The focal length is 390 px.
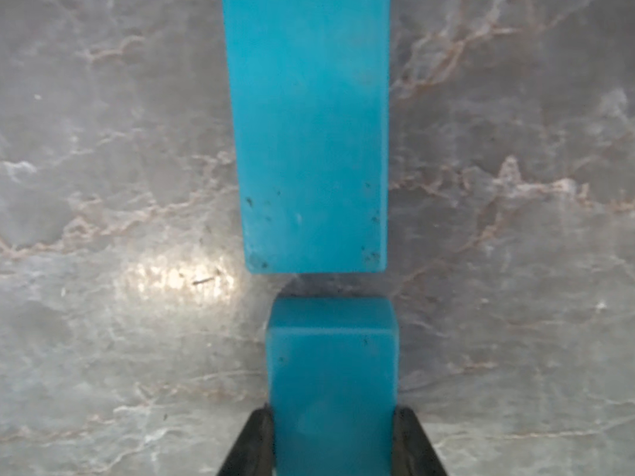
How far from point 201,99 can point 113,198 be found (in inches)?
1.22

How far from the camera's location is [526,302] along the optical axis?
0.100 m

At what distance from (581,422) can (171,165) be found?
0.412 feet

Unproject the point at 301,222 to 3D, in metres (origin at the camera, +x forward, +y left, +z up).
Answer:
(0.079, 0.003, 0.003)

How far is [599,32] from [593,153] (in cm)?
2.4

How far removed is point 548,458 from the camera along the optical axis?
11.5cm

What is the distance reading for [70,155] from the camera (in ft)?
0.298

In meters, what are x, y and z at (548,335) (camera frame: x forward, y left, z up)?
(0.102, -0.060, -0.023)

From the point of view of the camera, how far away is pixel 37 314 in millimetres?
104

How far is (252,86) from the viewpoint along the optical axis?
0.071m

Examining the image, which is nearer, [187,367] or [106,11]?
[106,11]

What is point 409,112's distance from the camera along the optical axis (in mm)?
86

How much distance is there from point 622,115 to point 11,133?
0.137 meters

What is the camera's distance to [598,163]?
0.088 meters

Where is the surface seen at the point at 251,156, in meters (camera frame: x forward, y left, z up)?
(0.075, 0.013, 0.015)

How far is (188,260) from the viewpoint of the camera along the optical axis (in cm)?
9.8

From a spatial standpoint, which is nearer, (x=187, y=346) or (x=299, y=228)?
(x=299, y=228)

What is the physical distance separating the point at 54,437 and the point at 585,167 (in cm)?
15.5

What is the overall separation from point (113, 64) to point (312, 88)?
0.047 m

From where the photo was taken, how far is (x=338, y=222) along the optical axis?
0.078 meters
